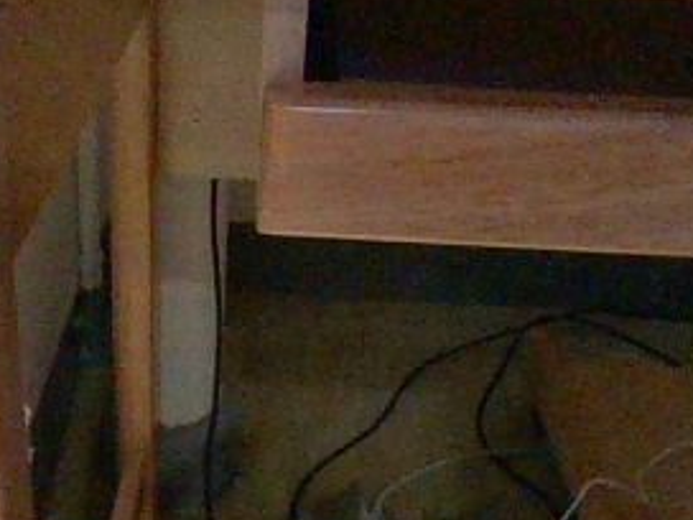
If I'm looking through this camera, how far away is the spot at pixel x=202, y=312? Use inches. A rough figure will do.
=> 38 in, roughly.
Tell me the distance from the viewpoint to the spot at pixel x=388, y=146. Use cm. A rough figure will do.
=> It's about 33 cm away.
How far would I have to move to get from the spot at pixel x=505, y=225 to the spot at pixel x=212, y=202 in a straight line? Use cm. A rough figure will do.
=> Around 61 cm, point to point.
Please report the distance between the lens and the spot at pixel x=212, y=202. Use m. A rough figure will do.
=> I'd estimate 0.92 m.
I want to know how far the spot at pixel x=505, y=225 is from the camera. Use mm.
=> Depth: 338 mm.
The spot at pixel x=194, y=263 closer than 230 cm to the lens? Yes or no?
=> Yes
